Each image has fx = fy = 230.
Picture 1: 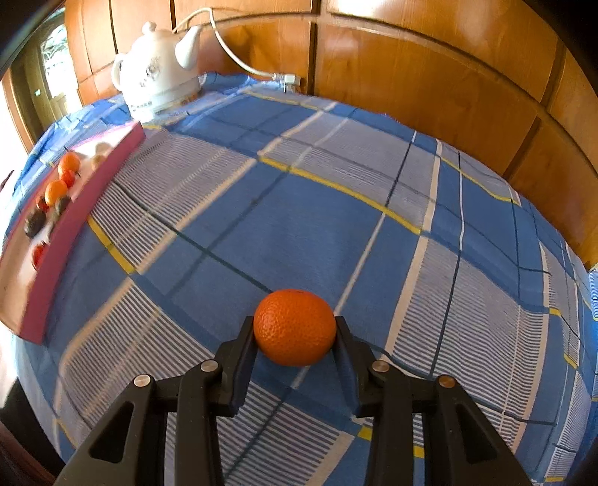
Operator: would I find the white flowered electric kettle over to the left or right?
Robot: left
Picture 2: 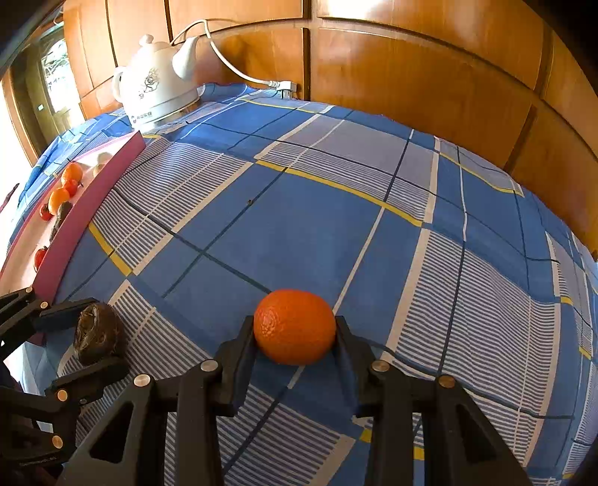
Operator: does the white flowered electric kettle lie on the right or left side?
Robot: left
